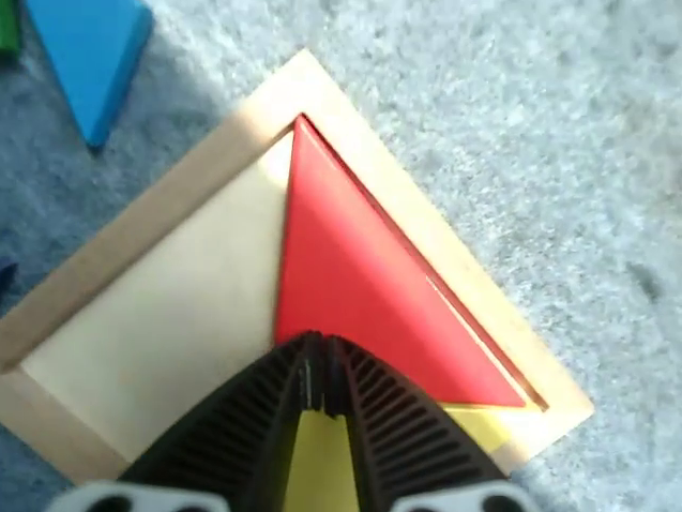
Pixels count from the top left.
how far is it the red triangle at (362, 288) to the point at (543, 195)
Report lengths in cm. Approx. 5.3 cm.
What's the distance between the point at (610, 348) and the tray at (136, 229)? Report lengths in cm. Approx. 13.0 cm.
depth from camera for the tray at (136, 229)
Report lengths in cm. Approx. 11.7 cm.
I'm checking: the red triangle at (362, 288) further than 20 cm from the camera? No.
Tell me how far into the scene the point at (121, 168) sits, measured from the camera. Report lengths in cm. Approx. 12.2 cm.
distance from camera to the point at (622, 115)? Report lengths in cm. Approx. 12.1 cm.
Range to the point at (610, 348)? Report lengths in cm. Approx. 13.4 cm.
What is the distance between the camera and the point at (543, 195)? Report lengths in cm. Approx. 12.5 cm.
